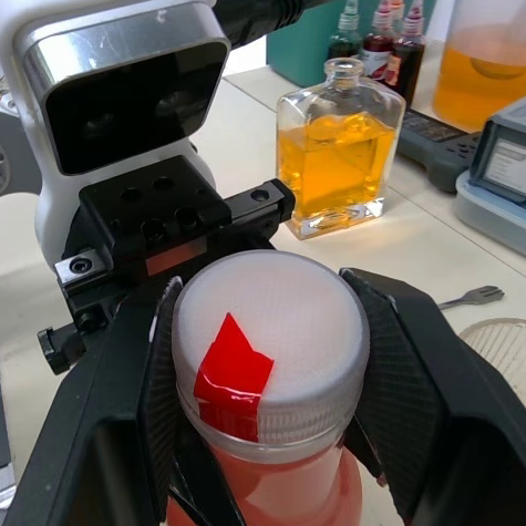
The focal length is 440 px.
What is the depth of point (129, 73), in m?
0.089
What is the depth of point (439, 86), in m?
0.524
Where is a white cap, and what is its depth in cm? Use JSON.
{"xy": [298, 312], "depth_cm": 8.0}
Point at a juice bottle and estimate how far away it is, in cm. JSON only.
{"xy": [270, 329], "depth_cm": 7.7}
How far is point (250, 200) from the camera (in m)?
0.142
